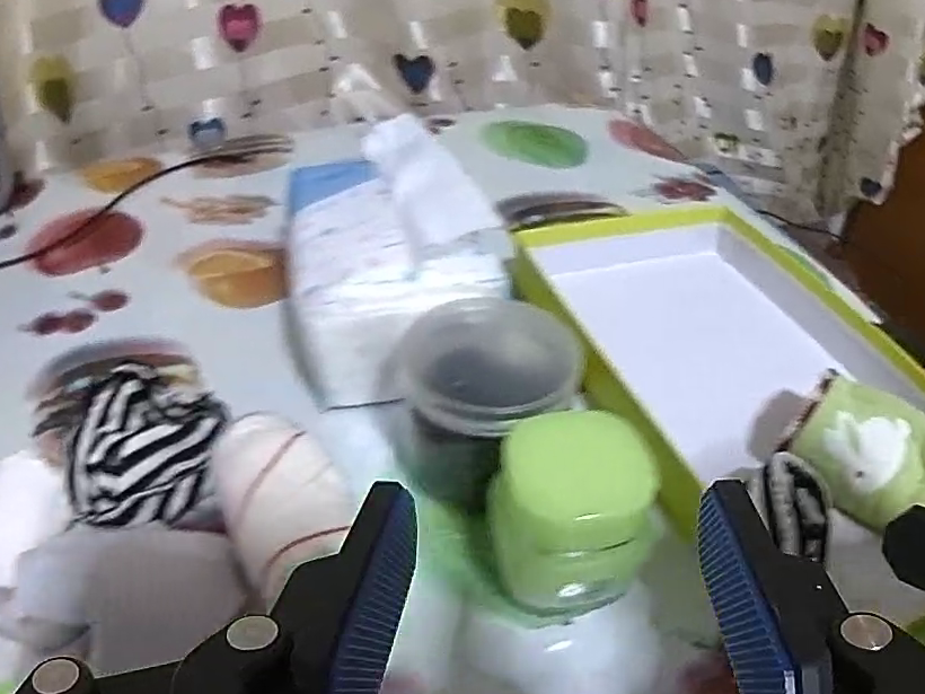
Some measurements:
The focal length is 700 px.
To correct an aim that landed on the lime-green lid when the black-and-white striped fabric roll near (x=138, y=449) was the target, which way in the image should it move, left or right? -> left
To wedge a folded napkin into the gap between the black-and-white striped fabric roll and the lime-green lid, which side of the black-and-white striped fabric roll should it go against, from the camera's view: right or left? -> right
